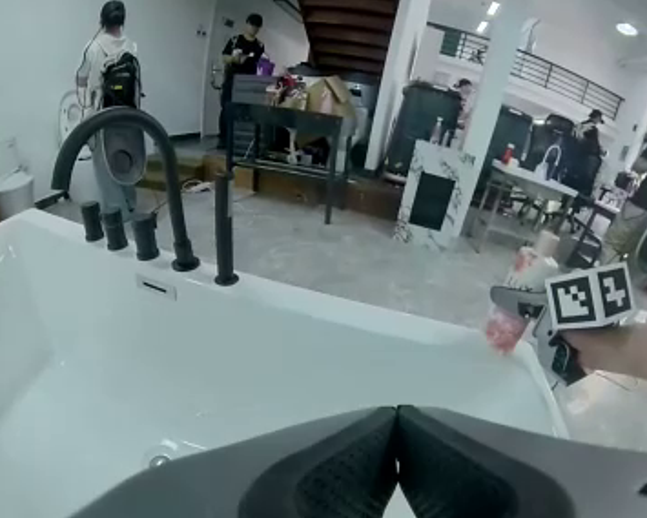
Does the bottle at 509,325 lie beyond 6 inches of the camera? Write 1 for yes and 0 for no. 1
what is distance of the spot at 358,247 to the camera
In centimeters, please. 198.9 centimeters
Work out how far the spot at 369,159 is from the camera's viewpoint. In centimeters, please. 257.9 centimeters
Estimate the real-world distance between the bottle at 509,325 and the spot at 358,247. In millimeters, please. 1651 millimeters
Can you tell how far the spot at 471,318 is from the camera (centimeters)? 140.4 centimeters
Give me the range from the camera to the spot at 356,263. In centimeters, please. 179.6 centimeters
